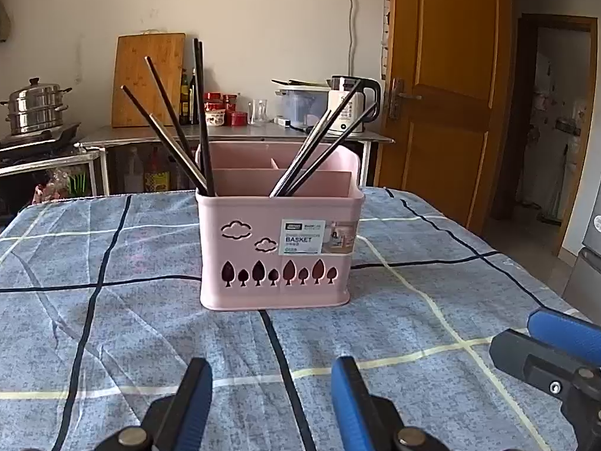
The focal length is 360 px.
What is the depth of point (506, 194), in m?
2.770
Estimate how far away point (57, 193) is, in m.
1.157
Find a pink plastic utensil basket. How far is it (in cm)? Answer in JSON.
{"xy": [269, 253], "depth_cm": 32.2}
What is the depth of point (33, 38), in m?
1.142
